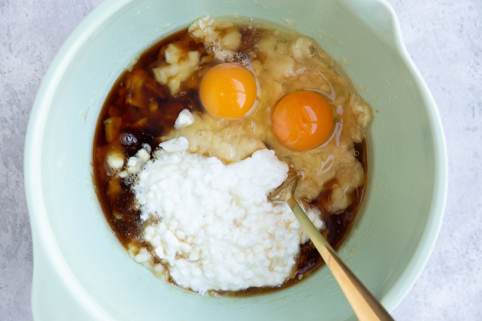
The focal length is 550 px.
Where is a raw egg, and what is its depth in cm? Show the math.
Position in the image: (302, 120)
Edges: (272, 127), (332, 112)
Size in the image = √((332 − 272)² + (127 − 112)²) = 62 px
Real size ≈ 3.9 cm
Distance = focal length × real size / size in the image = 550 × 3.9 / 62 = 34.6 cm
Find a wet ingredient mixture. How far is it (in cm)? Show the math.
Position in the image: (230, 155)
Edges: (143, 265), (317, 45)
Size in the image = √((317 − 143)² + (265 − 45)²) = 280 px
Real size ≈ 18.2 cm
Distance = focal length × real size / size in the image = 550 × 18.2 / 280 = 35.8 cm
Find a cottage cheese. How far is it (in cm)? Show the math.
Position in the image: (219, 219)
Edges: (137, 180), (297, 257)
Size in the image = √((297 − 137)² + (257 − 180)²) = 178 px
Real size ≈ 11.1 cm
Distance = focal length × real size / size in the image = 550 × 11.1 / 178 = 34.3 cm
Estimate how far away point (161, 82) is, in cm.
35.9
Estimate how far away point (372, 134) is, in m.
0.354
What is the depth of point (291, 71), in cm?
35.8
